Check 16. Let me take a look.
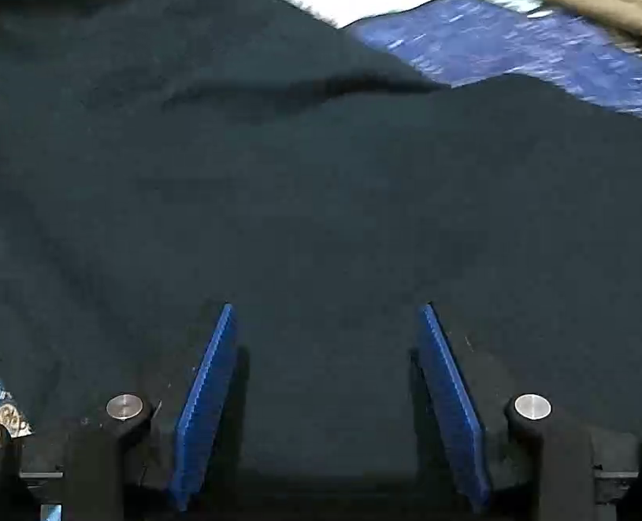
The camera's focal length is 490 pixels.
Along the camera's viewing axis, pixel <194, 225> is 6.3 inches out.
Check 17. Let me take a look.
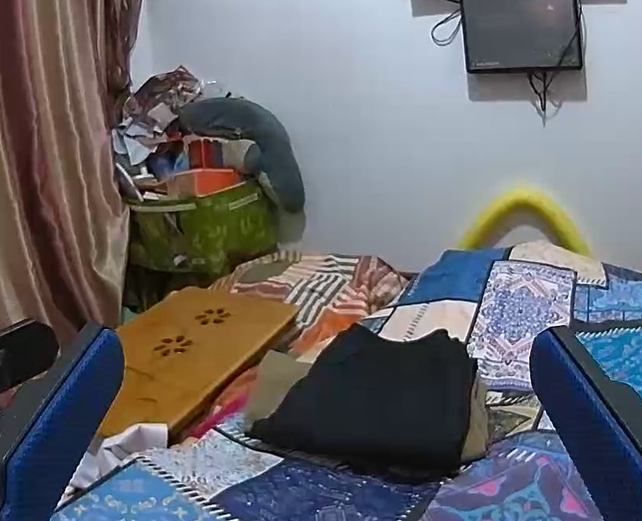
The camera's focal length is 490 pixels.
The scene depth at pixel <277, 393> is 26.5 inches.
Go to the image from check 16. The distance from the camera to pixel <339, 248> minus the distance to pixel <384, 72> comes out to -1.5 inches.
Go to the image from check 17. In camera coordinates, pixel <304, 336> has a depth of 43.8 inches.
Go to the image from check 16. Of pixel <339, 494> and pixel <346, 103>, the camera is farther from pixel <346, 103>.
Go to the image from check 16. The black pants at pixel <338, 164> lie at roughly 6.8 inches from the camera.
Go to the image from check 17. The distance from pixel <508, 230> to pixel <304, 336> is 36.5 inches.
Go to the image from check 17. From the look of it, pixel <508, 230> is 64.9 inches from the camera.
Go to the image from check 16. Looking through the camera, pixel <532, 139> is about 6.8 inches away.
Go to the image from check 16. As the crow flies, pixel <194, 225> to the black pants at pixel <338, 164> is 2.2 inches.
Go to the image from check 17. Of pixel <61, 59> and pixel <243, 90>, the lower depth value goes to pixel <61, 59>.
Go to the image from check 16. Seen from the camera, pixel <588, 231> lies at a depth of 5.8 inches.
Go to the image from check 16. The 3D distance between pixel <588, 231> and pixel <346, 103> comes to 4.2 inches.
